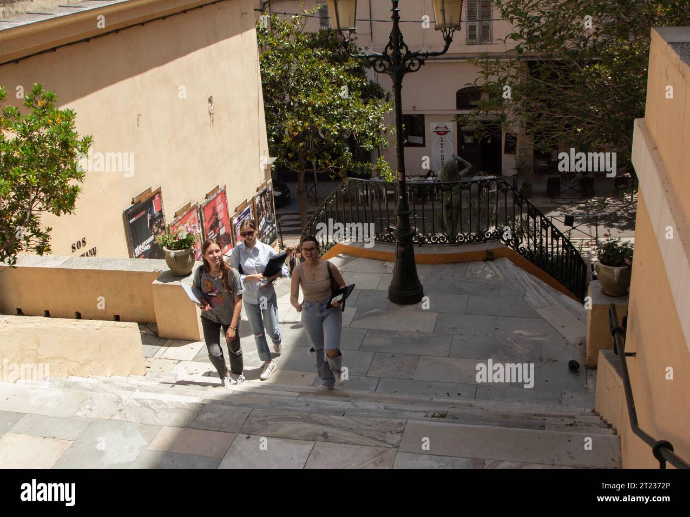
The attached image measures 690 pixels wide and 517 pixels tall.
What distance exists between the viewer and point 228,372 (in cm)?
723

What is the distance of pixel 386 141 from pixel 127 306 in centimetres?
1152

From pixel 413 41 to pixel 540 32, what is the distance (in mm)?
15303

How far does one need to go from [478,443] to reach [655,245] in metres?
1.76

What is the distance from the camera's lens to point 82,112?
33.9ft

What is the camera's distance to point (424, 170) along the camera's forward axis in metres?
27.0

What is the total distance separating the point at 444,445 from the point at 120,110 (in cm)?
837

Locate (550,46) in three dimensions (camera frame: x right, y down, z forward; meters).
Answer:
(3.14, -3.25, 11.12)

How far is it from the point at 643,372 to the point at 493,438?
3.59 feet

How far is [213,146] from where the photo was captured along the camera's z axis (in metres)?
15.0

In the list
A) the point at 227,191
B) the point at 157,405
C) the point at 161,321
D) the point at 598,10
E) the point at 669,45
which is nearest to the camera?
the point at 669,45

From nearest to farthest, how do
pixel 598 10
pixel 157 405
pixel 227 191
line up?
pixel 157 405
pixel 598 10
pixel 227 191

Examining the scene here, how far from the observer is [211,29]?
49.2 feet

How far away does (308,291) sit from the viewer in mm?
6582

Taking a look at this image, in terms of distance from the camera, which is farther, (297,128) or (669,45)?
(297,128)

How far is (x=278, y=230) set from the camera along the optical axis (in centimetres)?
2234

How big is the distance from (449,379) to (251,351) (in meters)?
2.32

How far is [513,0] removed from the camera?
11.5m

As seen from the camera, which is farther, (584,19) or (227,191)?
(227,191)

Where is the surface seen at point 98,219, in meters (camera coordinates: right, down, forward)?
(-3.61, -0.57, 10.63)

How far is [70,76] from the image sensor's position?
10.1 m

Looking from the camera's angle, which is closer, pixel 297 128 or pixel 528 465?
pixel 528 465

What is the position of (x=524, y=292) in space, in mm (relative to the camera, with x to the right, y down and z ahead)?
(2417, 455, 9757)
